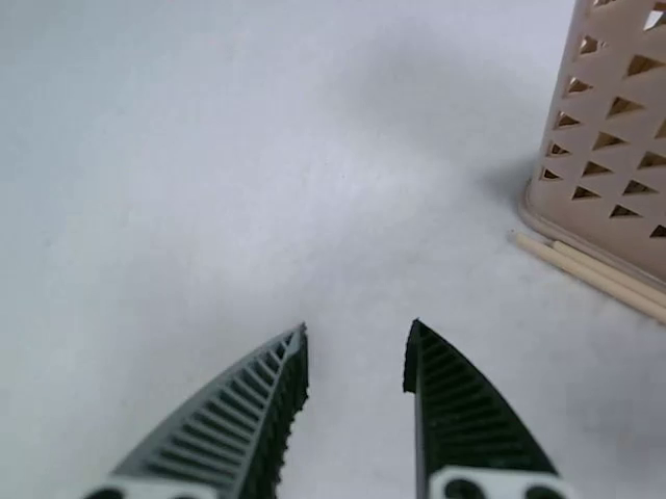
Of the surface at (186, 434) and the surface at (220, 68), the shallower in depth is the surface at (186, 434).
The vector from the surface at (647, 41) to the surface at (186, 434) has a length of 156 millimeters.
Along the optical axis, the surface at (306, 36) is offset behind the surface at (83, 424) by 97 millimeters.
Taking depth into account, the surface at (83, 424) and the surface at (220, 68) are 245 millimeters apart.
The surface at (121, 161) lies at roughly 318 millimeters from the camera.
